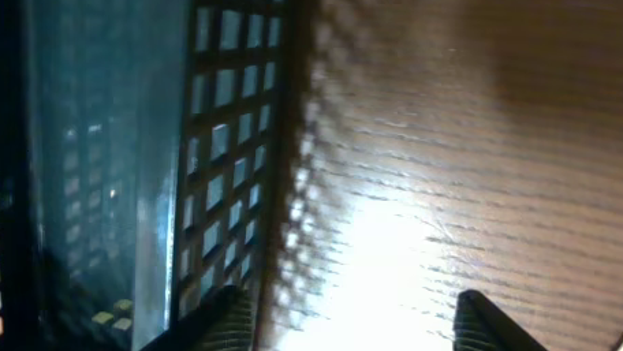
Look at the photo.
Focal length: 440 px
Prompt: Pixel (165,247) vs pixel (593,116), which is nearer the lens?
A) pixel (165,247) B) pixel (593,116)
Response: A)

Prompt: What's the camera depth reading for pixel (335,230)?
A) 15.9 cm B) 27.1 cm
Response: A)

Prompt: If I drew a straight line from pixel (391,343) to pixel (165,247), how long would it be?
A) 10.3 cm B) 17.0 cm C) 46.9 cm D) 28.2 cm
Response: A)

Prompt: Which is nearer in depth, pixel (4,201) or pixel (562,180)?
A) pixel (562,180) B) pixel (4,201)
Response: A)

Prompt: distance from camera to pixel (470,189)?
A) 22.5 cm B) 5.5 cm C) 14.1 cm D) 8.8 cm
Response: C)

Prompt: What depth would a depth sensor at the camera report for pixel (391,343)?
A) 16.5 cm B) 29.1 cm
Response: A)

